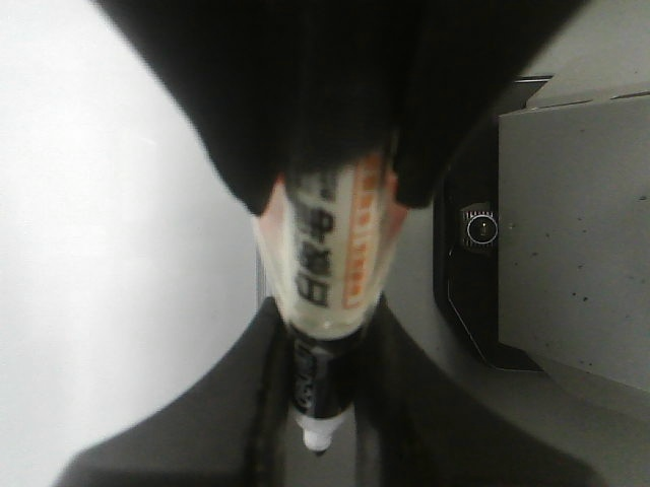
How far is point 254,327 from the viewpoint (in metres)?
0.103

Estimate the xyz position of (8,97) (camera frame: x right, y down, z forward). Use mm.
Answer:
(-155, -60, 246)

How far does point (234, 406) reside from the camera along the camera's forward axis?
0.074m

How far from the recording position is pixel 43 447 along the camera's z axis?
0.262 metres

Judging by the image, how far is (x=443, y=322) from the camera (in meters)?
1.026

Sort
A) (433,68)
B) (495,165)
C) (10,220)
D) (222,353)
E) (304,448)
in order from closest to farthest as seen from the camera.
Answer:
(433,68) → (304,448) → (10,220) → (222,353) → (495,165)

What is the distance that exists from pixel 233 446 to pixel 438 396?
34 millimetres

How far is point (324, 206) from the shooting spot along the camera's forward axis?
0.073 m

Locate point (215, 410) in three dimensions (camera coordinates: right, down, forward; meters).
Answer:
(-0.016, 0.028, 0.073)

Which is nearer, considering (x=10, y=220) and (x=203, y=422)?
(x=203, y=422)

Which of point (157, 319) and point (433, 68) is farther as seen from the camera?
point (157, 319)

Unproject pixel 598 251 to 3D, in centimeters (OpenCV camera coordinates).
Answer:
(31.0, 3.4, 57.0)

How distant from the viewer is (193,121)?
0.062m

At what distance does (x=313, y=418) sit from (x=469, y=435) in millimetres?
47

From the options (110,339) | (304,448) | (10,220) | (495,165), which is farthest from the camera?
(495,165)

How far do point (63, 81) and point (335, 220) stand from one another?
9.62 inches

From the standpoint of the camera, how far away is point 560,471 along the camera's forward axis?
61mm

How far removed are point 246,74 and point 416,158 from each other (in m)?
0.023

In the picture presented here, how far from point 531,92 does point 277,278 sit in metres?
0.901

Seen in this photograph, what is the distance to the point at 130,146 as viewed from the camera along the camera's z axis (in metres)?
0.285

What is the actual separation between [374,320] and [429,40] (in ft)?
0.223

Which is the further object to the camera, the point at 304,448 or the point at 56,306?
the point at 56,306

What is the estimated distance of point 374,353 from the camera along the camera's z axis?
97 millimetres
